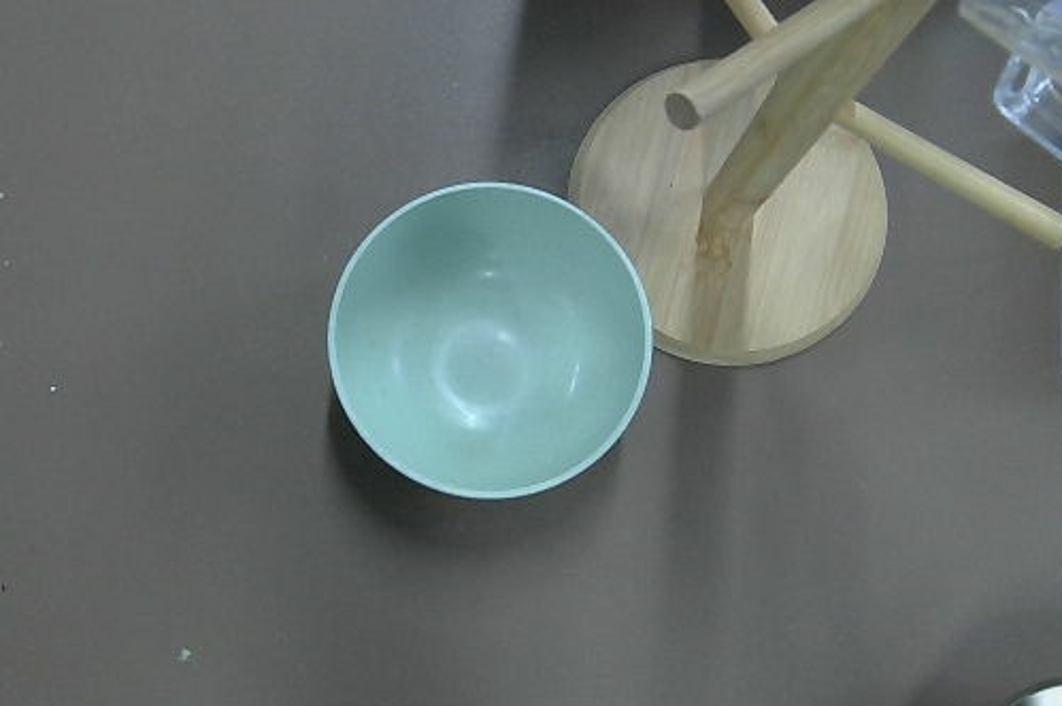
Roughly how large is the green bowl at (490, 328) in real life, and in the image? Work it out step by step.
Real span ≈ 13.4 cm
Opposite edges: (328, 340), (650, 340)
Span in pixels = 650 − 328 = 322 px
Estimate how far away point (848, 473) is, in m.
0.452
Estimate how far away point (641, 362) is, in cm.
40.6
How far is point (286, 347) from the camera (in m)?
0.469
